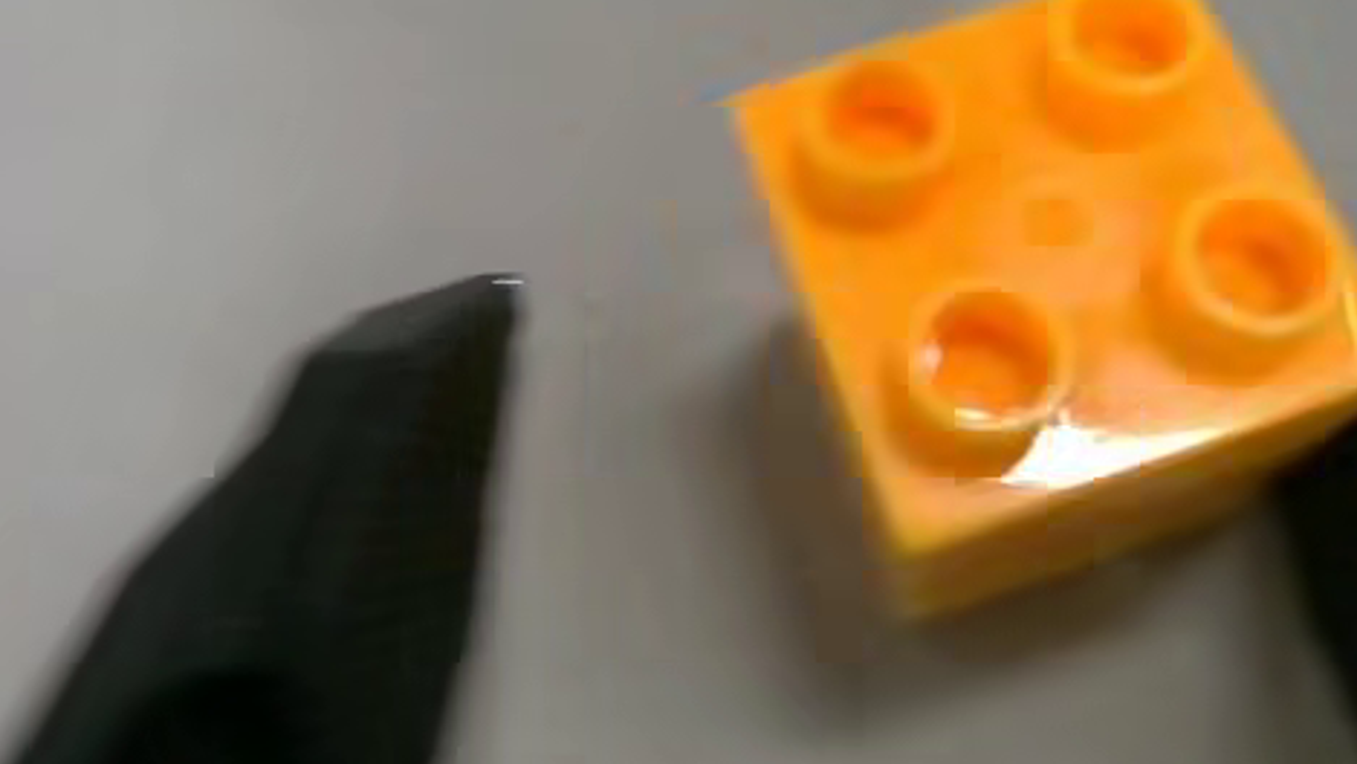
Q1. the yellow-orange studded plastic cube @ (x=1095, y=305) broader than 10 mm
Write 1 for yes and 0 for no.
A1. 1

